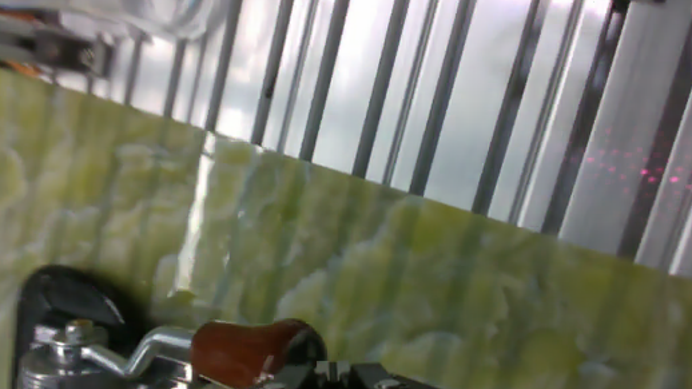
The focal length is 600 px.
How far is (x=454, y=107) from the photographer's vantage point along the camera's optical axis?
0.358m

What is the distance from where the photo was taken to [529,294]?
1.121ft

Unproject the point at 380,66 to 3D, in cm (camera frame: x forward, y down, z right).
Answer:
(37.6, -8.0, 2.1)

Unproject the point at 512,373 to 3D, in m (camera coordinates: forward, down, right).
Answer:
(0.348, 0.103, 0.096)

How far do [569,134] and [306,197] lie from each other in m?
0.165

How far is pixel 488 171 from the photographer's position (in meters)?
0.350

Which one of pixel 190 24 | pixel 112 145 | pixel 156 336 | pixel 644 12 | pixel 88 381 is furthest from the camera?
pixel 112 145

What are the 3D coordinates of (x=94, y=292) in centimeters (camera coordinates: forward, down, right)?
(44.9, 7.3, -18.8)

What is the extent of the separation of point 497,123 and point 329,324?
0.166m

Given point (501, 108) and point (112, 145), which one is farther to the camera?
point (112, 145)

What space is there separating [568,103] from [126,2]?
0.990 ft

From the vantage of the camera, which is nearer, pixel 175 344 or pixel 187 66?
pixel 175 344

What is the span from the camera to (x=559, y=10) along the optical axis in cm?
33.3

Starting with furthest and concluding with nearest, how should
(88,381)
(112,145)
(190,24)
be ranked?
(112,145) → (190,24) → (88,381)

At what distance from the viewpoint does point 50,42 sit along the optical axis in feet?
1.485

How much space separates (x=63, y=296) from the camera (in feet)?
1.528

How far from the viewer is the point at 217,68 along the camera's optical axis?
1.399 ft

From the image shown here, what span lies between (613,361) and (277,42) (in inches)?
11.09

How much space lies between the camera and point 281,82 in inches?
15.96

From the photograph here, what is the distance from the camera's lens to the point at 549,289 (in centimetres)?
33.7

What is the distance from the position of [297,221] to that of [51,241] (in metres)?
0.229

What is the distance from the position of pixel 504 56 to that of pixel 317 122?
0.404 feet

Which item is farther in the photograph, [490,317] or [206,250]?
[206,250]
